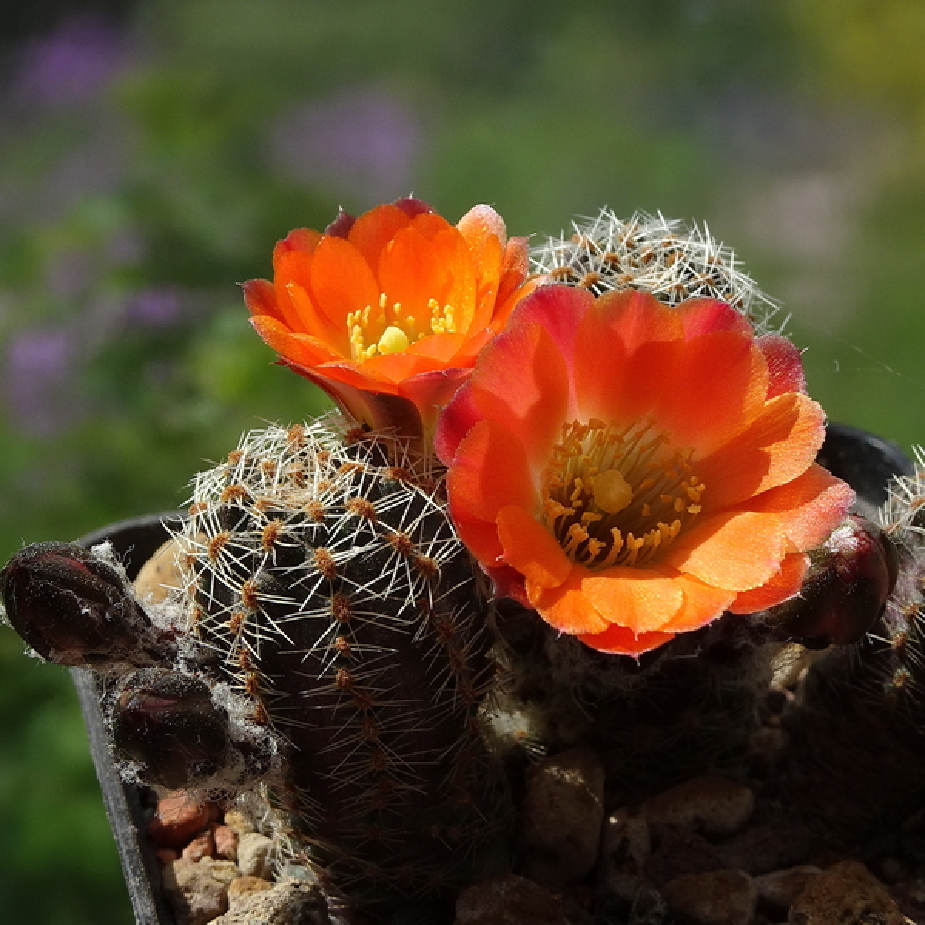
real length of the cactus body at column 352, row 646 (mm)?
Answer: 44
If you stretched a string from the orange cactus flower at column 637, row 464 straight to the small pebble at column 563, row 817, how long would it be (mm)?
Answer: 40
Let me know whether the second orange cactus flower at column 389, row 307 exceeds 10 millimetres in width.
Answer: yes
how wide the small pebble at column 563, row 817 is (mm)?
Answer: 8
How long is the brown pebble at column 702, row 807, as best you can tell (mm)?
Answer: 11
Would you mind estimating how wide the cactus body at column 352, row 646 is (mm)?
Answer: 23
Next, the distance between the second orange cactus flower at column 389, row 307 and the cactus body at column 352, row 646. Use mm.
Answer: 33
Width of the orange cactus flower at column 637, row 464 please. Use mm.
Answer: 35
